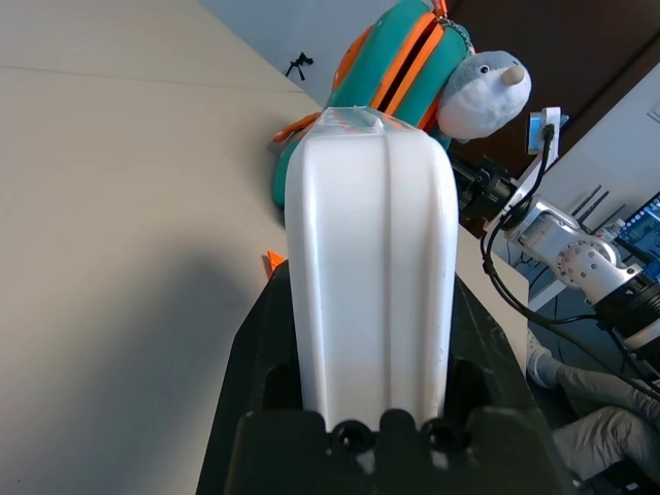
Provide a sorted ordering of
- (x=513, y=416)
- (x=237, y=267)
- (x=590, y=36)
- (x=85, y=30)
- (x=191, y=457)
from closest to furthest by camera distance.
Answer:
(x=513, y=416) → (x=191, y=457) → (x=237, y=267) → (x=85, y=30) → (x=590, y=36)

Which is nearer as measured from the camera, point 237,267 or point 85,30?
point 237,267

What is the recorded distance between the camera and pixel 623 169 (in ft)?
7.446

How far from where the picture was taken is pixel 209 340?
0.273m

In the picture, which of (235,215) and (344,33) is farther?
(344,33)

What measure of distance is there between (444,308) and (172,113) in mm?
458

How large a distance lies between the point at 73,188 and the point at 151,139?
117 mm

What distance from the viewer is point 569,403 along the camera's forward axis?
5.029 feet

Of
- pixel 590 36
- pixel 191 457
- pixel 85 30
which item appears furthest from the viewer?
pixel 590 36

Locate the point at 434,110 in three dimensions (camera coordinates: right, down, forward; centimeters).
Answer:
(9.3, -12.6, 37.0)

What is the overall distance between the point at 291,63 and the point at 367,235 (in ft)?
9.001

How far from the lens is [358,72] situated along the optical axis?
0.360m

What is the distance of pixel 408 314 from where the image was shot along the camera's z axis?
0.072m

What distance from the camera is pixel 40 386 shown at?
0.646 feet

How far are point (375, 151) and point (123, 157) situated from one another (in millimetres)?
347

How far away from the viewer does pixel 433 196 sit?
0.067m

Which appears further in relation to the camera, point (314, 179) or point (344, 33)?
point (344, 33)

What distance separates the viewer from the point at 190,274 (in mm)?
303

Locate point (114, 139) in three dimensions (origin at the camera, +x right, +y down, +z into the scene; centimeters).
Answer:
(-19.4, -9.8, 36.2)

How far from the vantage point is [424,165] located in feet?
0.220

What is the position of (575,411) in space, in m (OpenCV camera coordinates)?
(0.887, 0.594, 1.473)

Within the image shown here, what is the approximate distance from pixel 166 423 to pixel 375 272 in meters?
0.201
